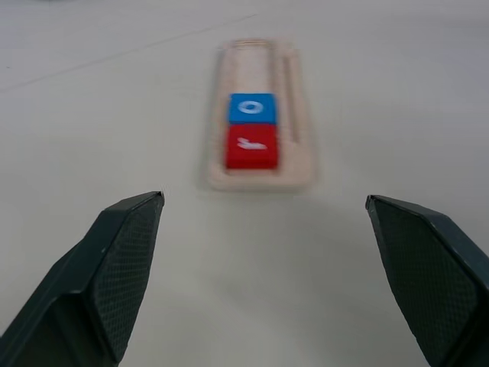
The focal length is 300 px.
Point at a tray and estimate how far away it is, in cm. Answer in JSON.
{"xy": [295, 157], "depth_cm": 19.0}
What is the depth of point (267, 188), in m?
0.179
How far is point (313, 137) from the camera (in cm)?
20.2
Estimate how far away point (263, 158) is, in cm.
18.0
